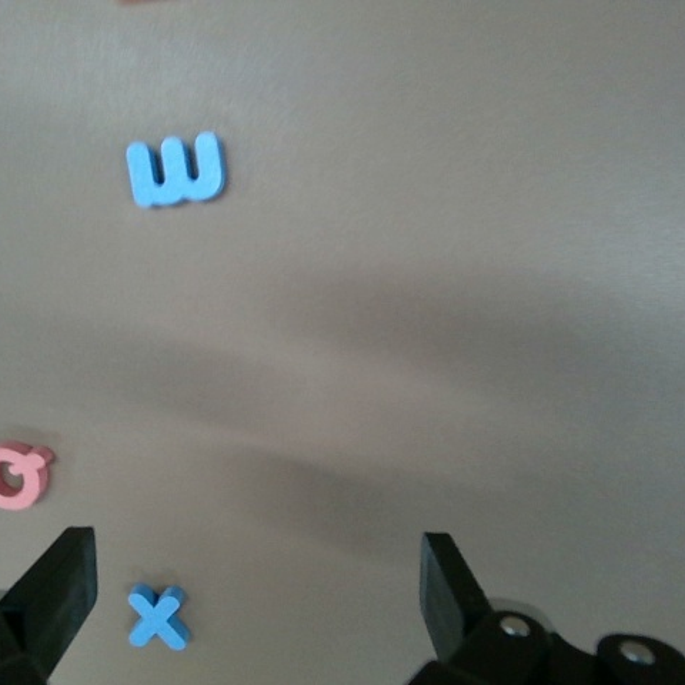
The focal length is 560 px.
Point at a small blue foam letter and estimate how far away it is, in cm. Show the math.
Location: (157, 186)
Opposite edges: (130, 177), (223, 163)
Span in pixels = sqrt((223 - 130)^2 + (177 - 163)^2) = 94 px
Actual span ≈ 3.8 cm
Distance = focal length * actual span / span in pixels = 560 * 3.8 / 94 = 22.6 cm
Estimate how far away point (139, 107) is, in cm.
21.7
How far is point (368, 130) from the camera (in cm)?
21.1
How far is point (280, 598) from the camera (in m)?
0.268
